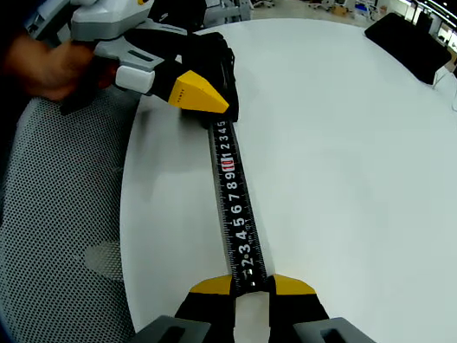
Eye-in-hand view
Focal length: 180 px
(1) Let's figure out how wide the tape measure is. Use centimeters. Answer in JSON.
Solution: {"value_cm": 2}
